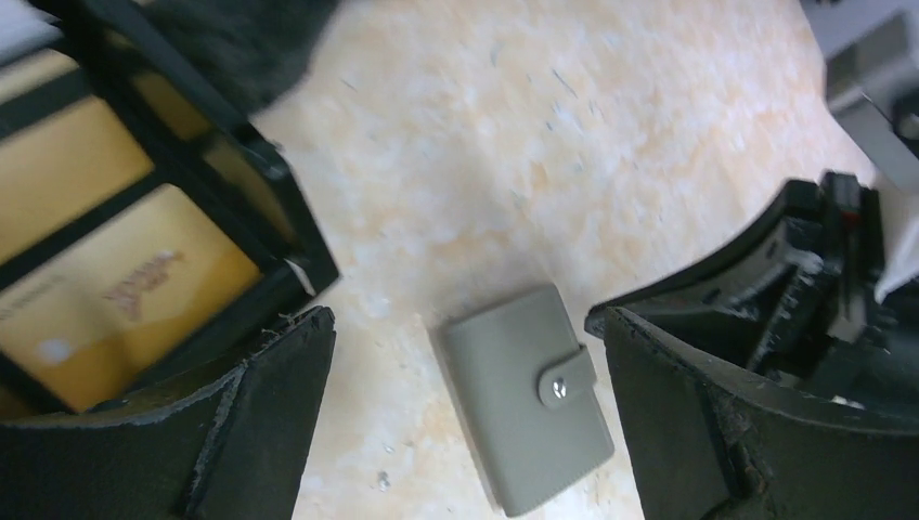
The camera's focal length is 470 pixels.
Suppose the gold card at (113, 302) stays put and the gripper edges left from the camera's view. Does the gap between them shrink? yes
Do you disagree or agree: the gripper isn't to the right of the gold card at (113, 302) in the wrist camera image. disagree
